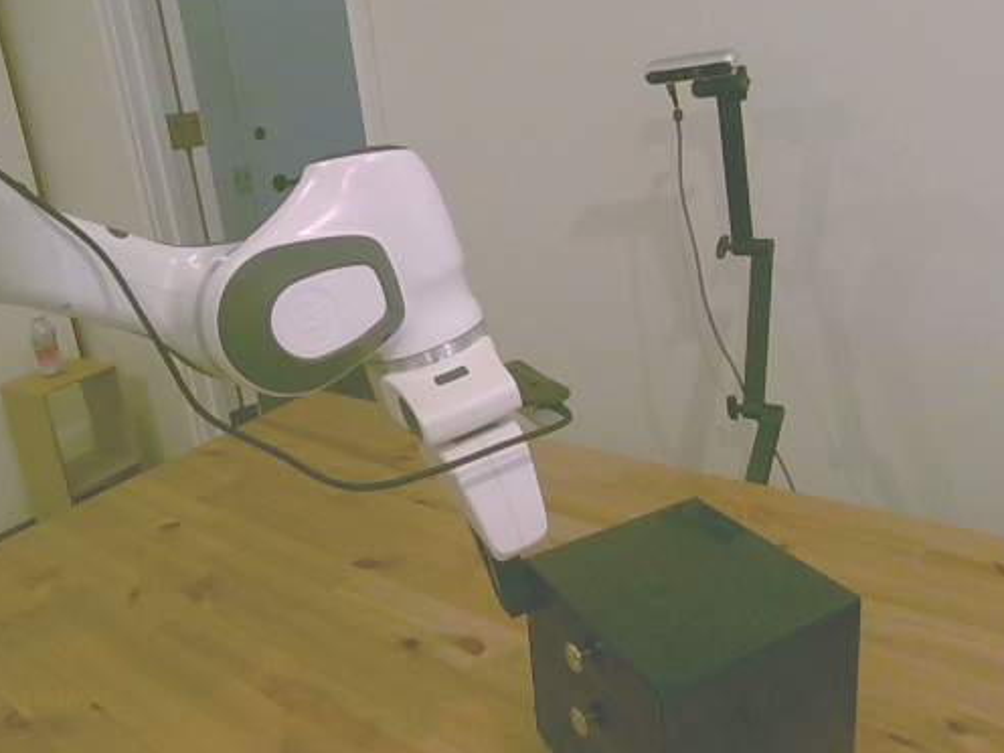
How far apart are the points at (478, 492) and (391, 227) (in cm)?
16.4
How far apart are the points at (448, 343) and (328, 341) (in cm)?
8.9
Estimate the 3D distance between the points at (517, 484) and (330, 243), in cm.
17.6
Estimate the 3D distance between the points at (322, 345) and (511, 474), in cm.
13.2
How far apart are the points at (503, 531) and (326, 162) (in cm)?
24.2
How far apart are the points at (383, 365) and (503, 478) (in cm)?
10.6
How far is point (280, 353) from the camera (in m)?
0.43
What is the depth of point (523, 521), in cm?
46.1
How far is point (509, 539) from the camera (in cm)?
46.0
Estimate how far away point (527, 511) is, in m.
0.46
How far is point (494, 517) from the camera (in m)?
0.46
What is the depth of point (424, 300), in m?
0.49
